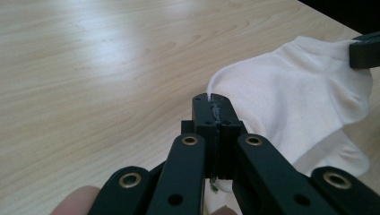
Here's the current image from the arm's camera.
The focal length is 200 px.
### Between point [73, 135] and the sock at [291, 102], what's the distance?
18.7 cm

### Between point [187, 142] and point [219, 162], what's the distance?
1.9 cm

### Between point [54, 109] and point [59, 82], what's the distance?
3.8 cm

### Between point [170, 22] and point [95, 45], what's the distance?
13.2 cm

